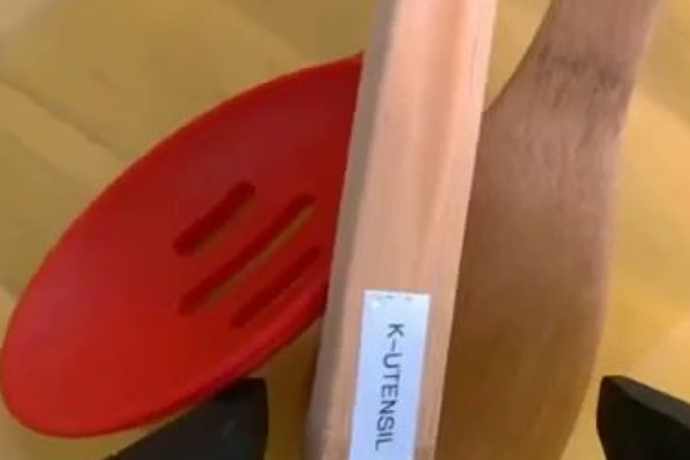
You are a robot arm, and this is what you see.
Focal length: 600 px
<question>If a laser pointer held at the red slotted spatula at 172,278 put its dot on the wooden spoon at 552,241, in which direction across the image was it shining, right or left?</question>
<answer>Right</answer>
<question>Suppose a coordinate system puts the labelled wooden handle at 403,241 at a lower x than the wooden spoon at 552,241. Toward which image side, left or right, does x increase?</question>
<answer>Right</answer>
<question>In image pixel coordinates, with x growing rightward, does the labelled wooden handle at 403,241 have a smaller x value than the red slotted spatula at 172,278?</question>
<answer>No</answer>
